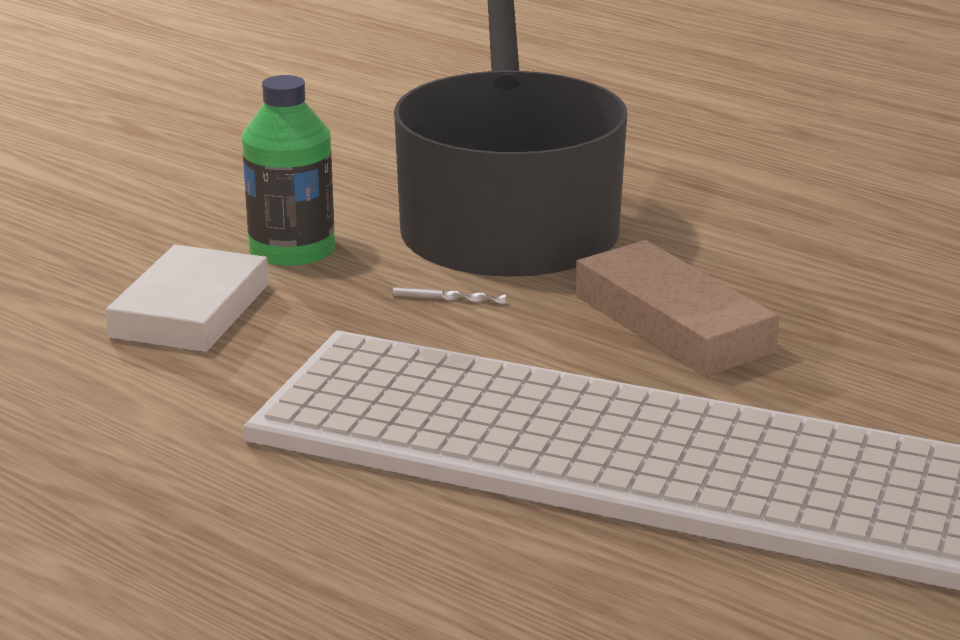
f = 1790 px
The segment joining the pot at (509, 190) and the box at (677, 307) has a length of 6.1 inches.
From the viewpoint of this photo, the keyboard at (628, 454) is 40.5 inches away.
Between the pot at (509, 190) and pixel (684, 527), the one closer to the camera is pixel (684, 527).
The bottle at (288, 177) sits 49.6 inches from the camera.
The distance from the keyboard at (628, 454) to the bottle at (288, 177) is 14.3 inches.
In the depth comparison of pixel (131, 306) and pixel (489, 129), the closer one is pixel (131, 306).
